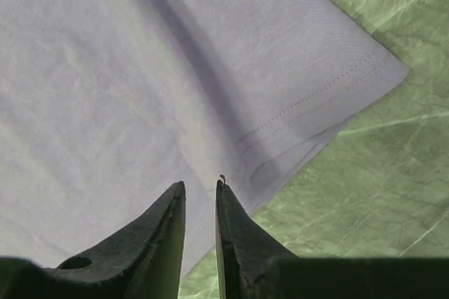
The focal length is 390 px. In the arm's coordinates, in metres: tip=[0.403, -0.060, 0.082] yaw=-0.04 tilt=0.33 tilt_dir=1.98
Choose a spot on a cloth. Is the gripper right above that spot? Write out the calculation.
Cloth: at (90, 57)
Where the gripper would land: (223, 109)
Gap right in the picture ≈ -0.070 m
Gap up in the picture ≈ 0.025 m
Picture right, in the arm's axes = (cos(yaw), sin(yaw)) = (cos(-0.04), sin(-0.04)) = (0.999, -0.040)
Picture up, in the arm's axes = (-sin(yaw), cos(yaw)) = (0.040, 0.999)
Move = gap right × picture right + gap up × picture up = -0.070 × (0.999, -0.040) + 0.025 × (0.040, 0.999) = (-0.069, 0.028) m
Goal = tip + move = (0.403, -0.060) + (-0.069, 0.028) = (0.334, -0.032) m
Length of the move = √((-0.069)² + 0.028²) = 0.074 m
Lined up (within 0.02 m)? 0.074 ≥ 0.02, so no
